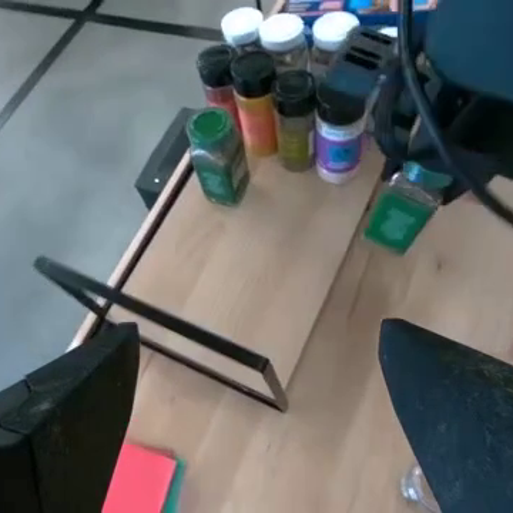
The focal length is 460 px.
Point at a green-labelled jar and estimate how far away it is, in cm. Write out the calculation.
Location: (217, 147)
Opposite edges: (193, 162), (245, 152)
Size in pixels = √((245 − 193)² + (162 − 152)²) = 53 px
Real size ≈ 5.3 cm
Distance from the camera = focal length × real size / size in pixels = 460 × 5.3 / 53 = 46.0 cm
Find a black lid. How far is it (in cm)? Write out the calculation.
Location: (252, 64)
Opposite edges: (232, 74), (274, 74)
Size in pixels = 274 − 232 = 42 px
Real size ≈ 4.0 cm
Distance from the camera = focal length × real size / size in pixels = 460 × 4.0 / 42 = 43.8 cm
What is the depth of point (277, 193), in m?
0.507
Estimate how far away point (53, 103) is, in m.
2.033
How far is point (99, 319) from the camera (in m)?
0.507
